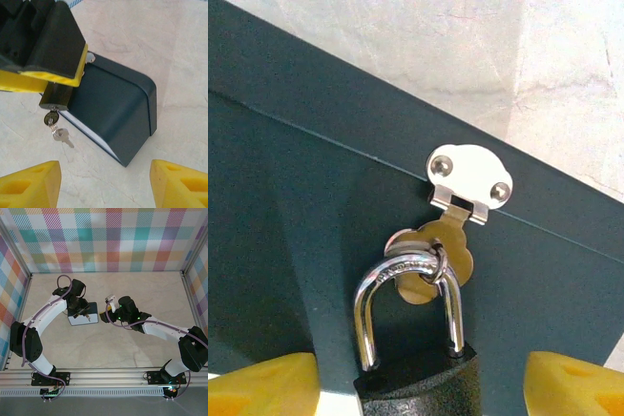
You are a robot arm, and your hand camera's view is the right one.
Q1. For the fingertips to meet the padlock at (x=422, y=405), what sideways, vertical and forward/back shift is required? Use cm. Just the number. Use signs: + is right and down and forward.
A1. [0.0, 0.0, -1.0]

